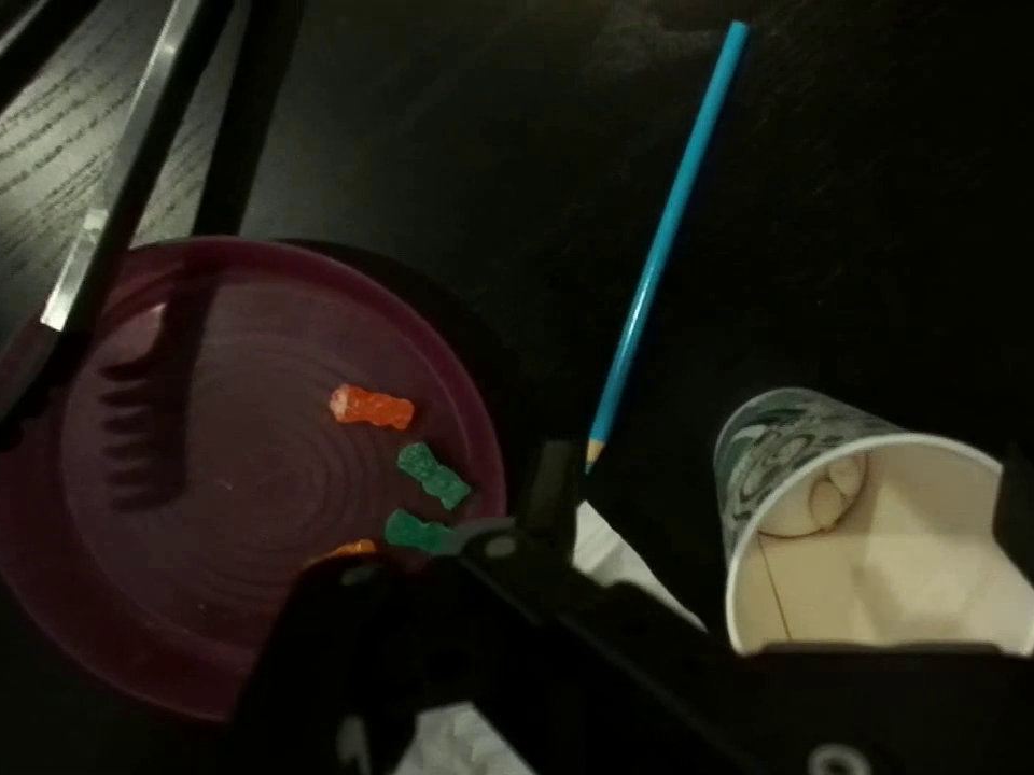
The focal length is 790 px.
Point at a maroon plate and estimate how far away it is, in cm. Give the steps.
Pixel: (252, 452)
Edges: (19, 603), (416, 310)
Size in pixels = √((416 - 19)² + (603 - 310)²) = 493 px
Real size ≈ 18.3 cm
Distance from the camera = focal length · real size / size in pixels = 790 · 18.3 / 493 = 29.3 cm
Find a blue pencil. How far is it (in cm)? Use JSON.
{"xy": [666, 238], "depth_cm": 29.4}
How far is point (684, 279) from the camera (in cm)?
30.0
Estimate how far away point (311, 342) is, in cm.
29.4
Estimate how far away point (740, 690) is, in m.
0.079
